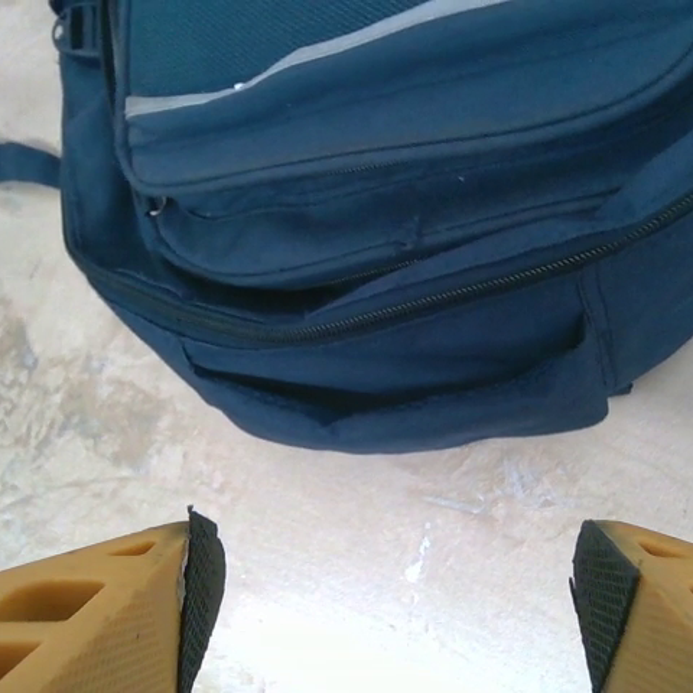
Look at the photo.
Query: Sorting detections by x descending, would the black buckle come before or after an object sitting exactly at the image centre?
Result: After.
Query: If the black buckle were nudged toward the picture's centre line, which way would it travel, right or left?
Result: Right.
